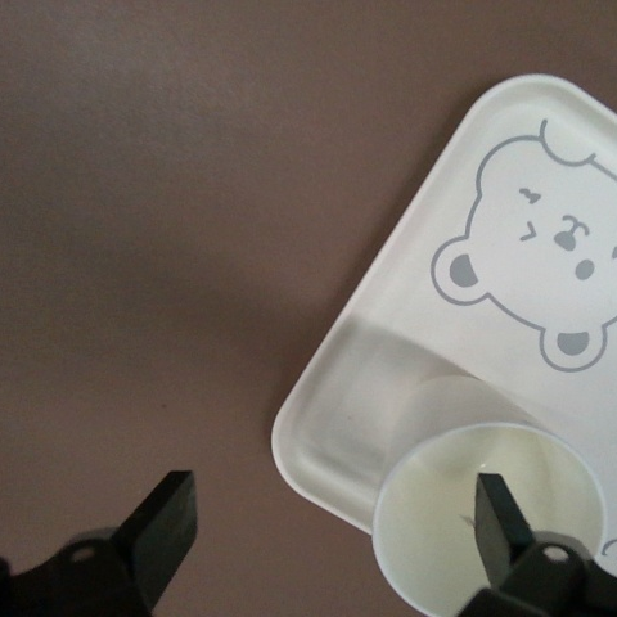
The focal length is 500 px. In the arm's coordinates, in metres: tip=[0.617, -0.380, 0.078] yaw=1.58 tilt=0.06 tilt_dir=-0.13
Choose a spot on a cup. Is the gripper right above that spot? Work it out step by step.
Cup: at (427, 553)
Where the gripper would land: (346, 416)
Offset right in the picture ≈ 0.033 m
Offset up in the picture ≈ -0.030 m
Picture right, in the arm's axes = (cos(yaw), sin(yaw)) = (cos(1.58), sin(1.58)) = (-0.009, 1.000)
Picture up, in the arm's axes = (-sin(yaw), cos(yaw)) = (-1.000, -0.009)
Move = offset right × picture right + offset up × picture up = 0.033 × (-0.009, 1.000) + (-0.030) × (-1.000, -0.009) = (0.030, 0.033) m
Target = tip + move = (0.617, -0.380) + (0.030, 0.033) = (0.647, -0.347) m
Length of the move = √(0.030² + 0.033²) = 0.045 m
Lined up (within 0.02 m)? 0.045 ≥ 0.02, so no
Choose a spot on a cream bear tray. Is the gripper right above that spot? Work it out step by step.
Cream bear tray: at (563, 266)
Where the gripper would land: (346, 416)
Offset right in the picture ≈ 0.103 m
Offset up in the picture ≈ 0.070 m
Picture right, in the arm's axes = (cos(yaw), sin(yaw)) = (cos(1.58), sin(1.58)) = (-0.009, 1.000)
Picture up, in the arm's axes = (-sin(yaw), cos(yaw)) = (-1.000, -0.009)
Move = offset right × picture right + offset up × picture up = 0.103 × (-0.009, 1.000) + 0.070 × (-1.000, -0.009) = (-0.071, 0.102) m
Target = tip + move = (0.617, -0.380) + (-0.071, 0.102) = (0.546, -0.278) m
Length of the move = √((-0.071)² + 0.102²) = 0.124 m
Lined up (within 0.02 m)? 0.124 ≥ 0.02, so no
